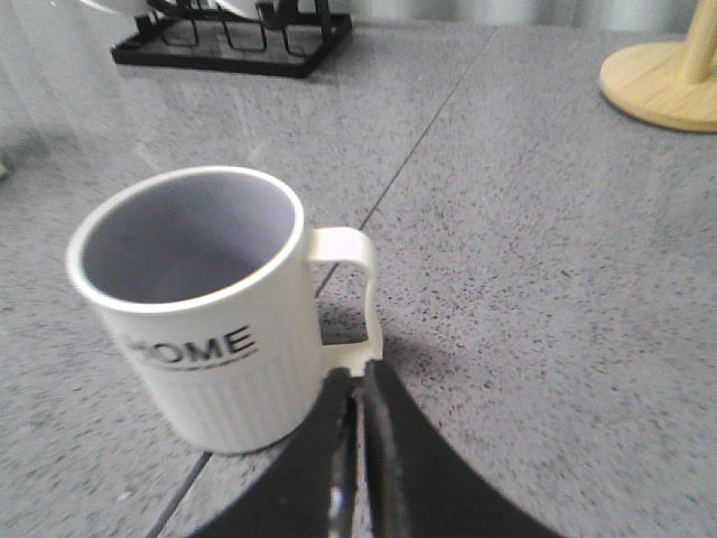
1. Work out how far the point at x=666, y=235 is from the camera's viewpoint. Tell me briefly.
Roughly 314 mm.
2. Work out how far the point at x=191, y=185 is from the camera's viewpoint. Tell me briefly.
Roughly 220 mm.
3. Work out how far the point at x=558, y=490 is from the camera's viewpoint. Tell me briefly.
Roughly 213 mm.
